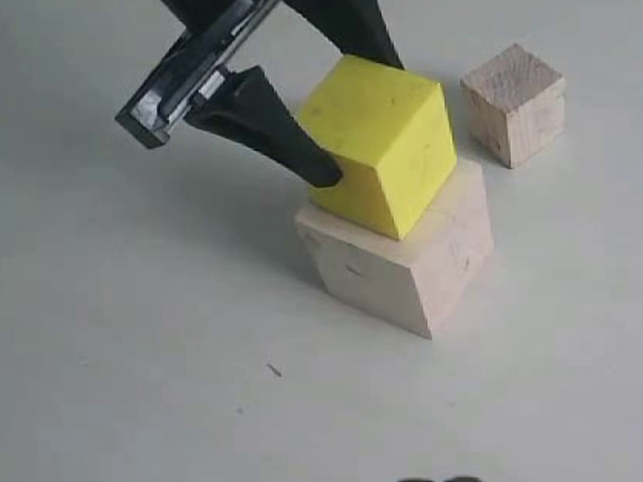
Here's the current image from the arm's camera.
1. What's the grasp width for the small wood cube at column 516, row 93?
[A] 13 cm
[B] 4 cm
[C] 7 cm
C
2. Quick one: is the yellow cube at column 379, row 116 under 20 cm wide?
[A] No
[B] Yes
B
3. What distance separates the small wood cube at column 516, row 93 from the yellow cube at column 379, row 116?
[A] 8 cm
[B] 27 cm
[C] 15 cm
[D] 49 cm
C
4. Which one's nearer, the yellow cube at column 379, row 116 or the small wood cube at column 516, row 93?
[A] the yellow cube
[B] the small wood cube
A
